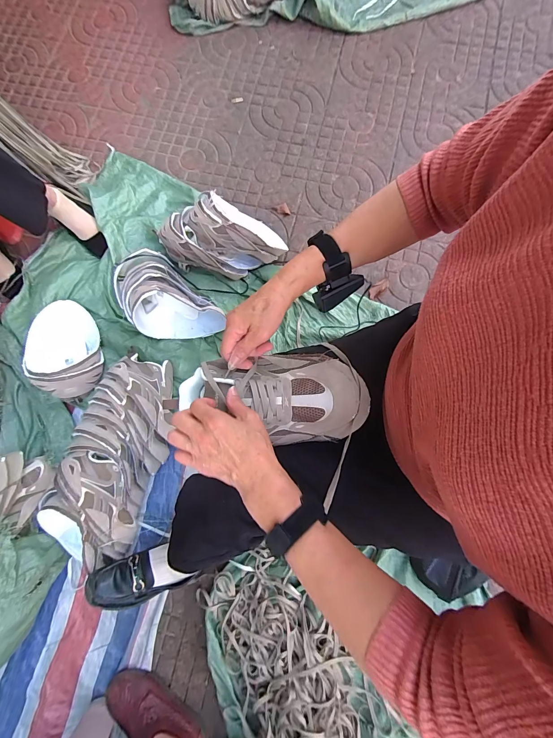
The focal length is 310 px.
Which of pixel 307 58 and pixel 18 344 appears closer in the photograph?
pixel 18 344

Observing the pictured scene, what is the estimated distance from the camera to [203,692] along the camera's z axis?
699 millimetres

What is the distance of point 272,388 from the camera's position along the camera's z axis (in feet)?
1.386

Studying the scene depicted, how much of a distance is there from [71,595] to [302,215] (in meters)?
1.154

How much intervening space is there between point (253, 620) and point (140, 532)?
1.070 ft

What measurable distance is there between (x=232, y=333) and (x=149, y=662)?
799 millimetres

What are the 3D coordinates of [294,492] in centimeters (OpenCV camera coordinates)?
(1.8, 12.6, 31.7)

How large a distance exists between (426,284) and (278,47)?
958mm

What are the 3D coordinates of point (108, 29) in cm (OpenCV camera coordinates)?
(-56.4, -114.0, 104.3)

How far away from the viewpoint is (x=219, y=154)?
976mm

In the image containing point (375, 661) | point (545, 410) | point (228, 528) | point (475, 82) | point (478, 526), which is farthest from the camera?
point (475, 82)

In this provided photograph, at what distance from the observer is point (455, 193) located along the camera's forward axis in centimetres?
30.2

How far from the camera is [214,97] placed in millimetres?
1009

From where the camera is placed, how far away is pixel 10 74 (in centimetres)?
100.4

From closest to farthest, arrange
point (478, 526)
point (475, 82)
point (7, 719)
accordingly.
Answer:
point (478, 526) → point (7, 719) → point (475, 82)

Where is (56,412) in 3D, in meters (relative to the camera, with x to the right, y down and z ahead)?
(-0.563, 0.112, 0.795)

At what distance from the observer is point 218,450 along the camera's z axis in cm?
34.4

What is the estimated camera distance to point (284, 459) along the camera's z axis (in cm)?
44.4

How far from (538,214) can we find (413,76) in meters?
1.205

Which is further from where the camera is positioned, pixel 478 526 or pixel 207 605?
pixel 207 605

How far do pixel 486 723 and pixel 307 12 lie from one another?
1626 millimetres

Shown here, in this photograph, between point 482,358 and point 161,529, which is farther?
point 161,529

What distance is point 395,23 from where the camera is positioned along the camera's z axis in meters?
1.029
